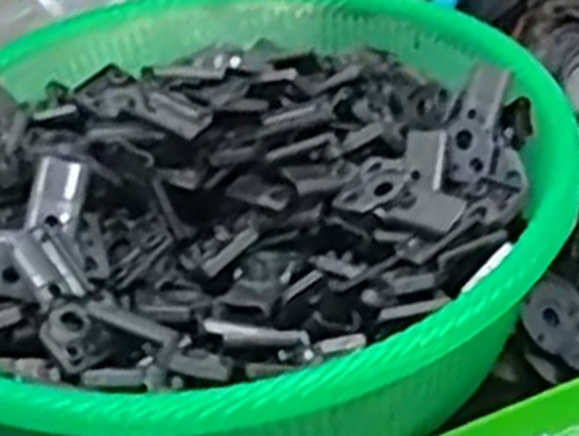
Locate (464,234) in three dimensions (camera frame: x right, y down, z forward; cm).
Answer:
(7.7, 0.7, 49.5)

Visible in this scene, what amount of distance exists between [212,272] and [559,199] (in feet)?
0.52

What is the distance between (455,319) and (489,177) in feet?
0.39

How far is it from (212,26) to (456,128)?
245 mm

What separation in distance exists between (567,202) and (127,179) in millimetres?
189

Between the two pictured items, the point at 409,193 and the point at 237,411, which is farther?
the point at 409,193

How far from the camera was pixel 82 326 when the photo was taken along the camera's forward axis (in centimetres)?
45.6

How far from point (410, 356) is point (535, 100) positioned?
0.567 ft

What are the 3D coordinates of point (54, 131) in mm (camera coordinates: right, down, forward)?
(-104, -38, 519)

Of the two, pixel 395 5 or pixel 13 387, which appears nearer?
pixel 13 387

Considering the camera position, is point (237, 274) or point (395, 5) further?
point (395, 5)

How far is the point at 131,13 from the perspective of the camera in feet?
2.17

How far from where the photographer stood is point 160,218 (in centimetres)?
50.8

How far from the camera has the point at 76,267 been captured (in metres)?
0.47

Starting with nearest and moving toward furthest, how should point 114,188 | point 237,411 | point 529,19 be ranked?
1. point 237,411
2. point 114,188
3. point 529,19

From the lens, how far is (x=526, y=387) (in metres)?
0.54

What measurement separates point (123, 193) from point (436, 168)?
0.481 feet

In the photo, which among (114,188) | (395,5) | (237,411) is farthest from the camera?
(395,5)

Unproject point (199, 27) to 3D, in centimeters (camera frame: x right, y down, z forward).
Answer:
(-5.6, -12.0, 73.8)

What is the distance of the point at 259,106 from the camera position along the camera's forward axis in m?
0.56

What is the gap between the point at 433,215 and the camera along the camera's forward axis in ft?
1.65

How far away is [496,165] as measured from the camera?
20.96 inches

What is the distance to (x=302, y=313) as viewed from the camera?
50.1 cm
